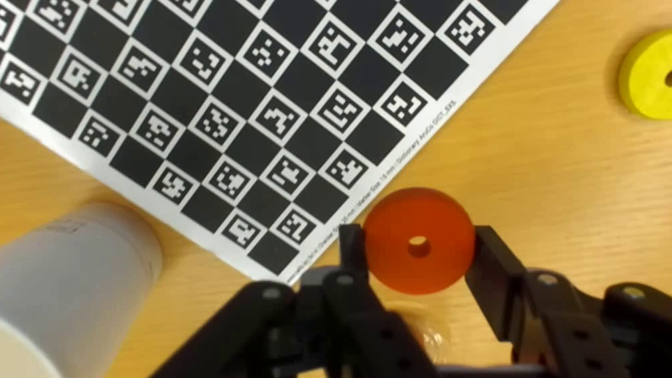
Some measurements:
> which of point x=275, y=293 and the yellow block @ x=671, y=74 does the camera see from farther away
yellow block @ x=671, y=74
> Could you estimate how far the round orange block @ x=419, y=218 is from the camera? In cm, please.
15.5
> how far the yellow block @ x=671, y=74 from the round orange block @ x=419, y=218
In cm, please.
13.4
